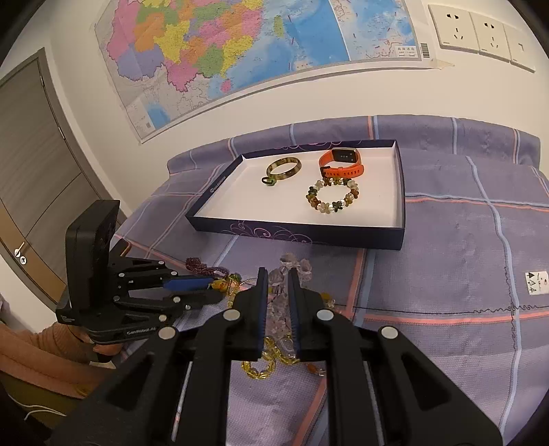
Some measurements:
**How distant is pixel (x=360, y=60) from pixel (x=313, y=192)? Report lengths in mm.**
267 millimetres

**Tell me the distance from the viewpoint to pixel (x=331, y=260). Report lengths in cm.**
20.4 centimetres

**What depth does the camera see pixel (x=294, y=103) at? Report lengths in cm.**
39.3 centimetres

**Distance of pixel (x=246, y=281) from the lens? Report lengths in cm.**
22.1 centimetres

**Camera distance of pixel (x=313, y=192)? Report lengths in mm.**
282 millimetres

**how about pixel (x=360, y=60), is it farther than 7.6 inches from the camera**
yes

